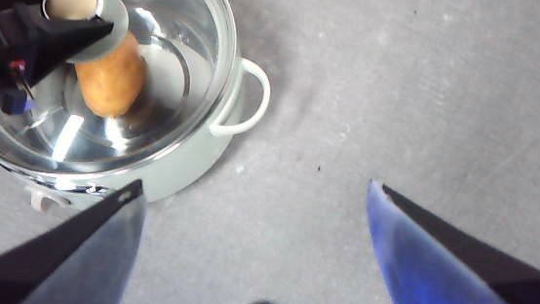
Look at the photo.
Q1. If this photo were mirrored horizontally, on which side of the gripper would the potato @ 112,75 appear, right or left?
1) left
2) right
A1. 2)

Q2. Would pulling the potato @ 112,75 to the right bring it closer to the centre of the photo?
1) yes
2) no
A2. 1)

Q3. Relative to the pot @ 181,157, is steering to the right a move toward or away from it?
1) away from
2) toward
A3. 1)

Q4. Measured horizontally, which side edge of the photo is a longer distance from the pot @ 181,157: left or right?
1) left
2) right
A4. 2)

